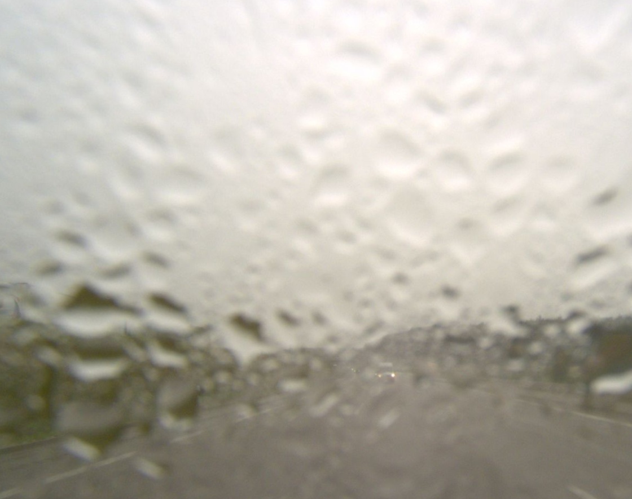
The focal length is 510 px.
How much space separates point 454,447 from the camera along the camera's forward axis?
382 inches

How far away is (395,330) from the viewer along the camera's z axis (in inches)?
137

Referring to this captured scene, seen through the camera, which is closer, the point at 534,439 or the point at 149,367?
the point at 534,439

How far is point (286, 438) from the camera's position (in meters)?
12.4

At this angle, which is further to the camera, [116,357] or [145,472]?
[116,357]

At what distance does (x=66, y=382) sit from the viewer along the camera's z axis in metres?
21.2

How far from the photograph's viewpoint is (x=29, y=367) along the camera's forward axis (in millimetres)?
20491

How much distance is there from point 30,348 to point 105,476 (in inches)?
632

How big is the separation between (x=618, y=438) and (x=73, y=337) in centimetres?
2652

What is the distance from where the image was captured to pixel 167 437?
1384cm

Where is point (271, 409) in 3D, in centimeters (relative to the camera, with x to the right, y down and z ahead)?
(-189, 700, 2213)

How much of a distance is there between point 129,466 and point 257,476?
300 centimetres

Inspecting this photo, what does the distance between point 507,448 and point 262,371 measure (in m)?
44.0

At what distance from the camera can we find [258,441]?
1209cm

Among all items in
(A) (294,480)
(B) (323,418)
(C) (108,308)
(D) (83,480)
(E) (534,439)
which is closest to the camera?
(A) (294,480)

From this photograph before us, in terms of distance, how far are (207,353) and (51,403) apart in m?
25.7

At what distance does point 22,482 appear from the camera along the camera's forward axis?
8.47 meters

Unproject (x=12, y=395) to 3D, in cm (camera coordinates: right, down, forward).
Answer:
(-975, 488, 1772)

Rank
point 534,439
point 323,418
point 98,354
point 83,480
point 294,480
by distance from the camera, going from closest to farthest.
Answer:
point 294,480 → point 83,480 → point 534,439 → point 323,418 → point 98,354

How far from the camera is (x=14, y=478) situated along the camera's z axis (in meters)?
8.92

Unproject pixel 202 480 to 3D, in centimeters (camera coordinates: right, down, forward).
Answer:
(-179, 362, 786)

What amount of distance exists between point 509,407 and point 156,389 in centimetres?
1754

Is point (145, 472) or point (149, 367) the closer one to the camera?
point (145, 472)
